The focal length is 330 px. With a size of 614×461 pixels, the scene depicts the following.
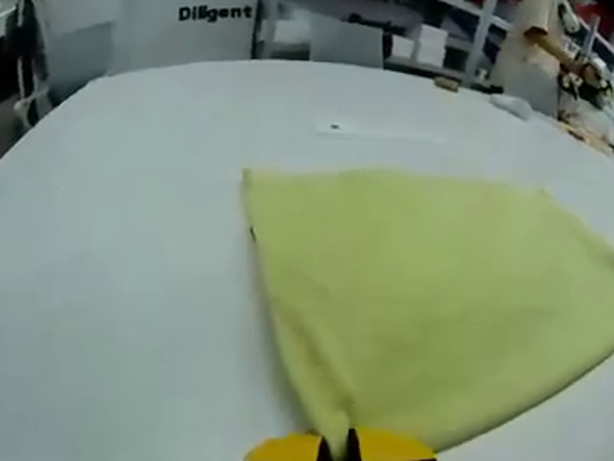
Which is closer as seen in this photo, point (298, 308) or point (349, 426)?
point (349, 426)

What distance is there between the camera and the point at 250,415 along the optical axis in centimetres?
11.8

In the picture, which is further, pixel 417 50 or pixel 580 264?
pixel 417 50

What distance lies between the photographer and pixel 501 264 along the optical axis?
19.2 centimetres

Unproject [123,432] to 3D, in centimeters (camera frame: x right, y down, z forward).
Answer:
(-8.1, 7.9, 10.3)

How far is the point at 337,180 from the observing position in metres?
0.253

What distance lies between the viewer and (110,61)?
1539 mm

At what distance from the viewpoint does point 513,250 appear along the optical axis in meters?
0.208

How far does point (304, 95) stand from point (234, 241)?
1.274ft

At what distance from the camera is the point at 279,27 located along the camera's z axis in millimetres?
1616

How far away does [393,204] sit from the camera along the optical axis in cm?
23.5

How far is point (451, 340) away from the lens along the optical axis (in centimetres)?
14.3

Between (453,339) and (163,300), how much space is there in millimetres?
151

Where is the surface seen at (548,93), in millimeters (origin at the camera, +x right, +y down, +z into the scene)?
(1084, -704, 1145)

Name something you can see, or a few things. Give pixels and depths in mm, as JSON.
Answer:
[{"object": "yellow garment", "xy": [438, 308], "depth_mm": 159}, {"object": "white table", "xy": [73, 269], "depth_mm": 172}]

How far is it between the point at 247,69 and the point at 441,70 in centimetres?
190.9

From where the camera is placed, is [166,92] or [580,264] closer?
[580,264]

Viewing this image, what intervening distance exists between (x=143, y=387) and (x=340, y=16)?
2760 mm
